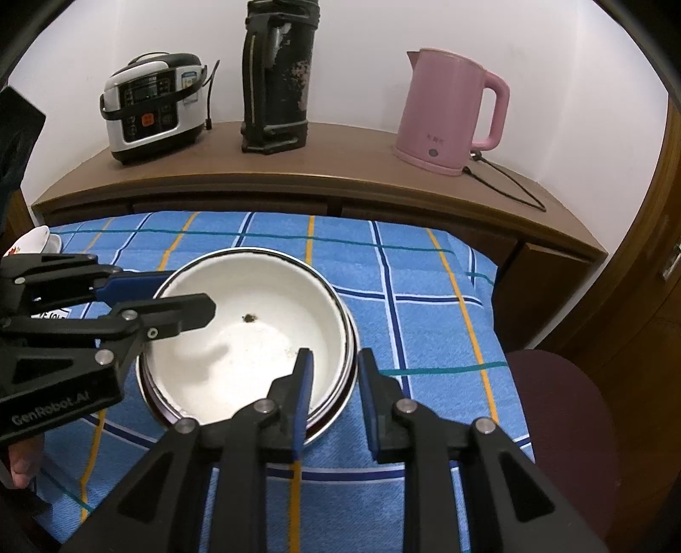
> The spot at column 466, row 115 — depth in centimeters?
32.3 centimetres
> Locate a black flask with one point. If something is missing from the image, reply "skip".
column 276, row 81
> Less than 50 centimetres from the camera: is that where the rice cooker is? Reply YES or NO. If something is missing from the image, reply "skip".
YES
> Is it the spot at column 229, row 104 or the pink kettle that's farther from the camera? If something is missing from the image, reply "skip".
the spot at column 229, row 104
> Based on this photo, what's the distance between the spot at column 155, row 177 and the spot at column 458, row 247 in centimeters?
45.3 centimetres
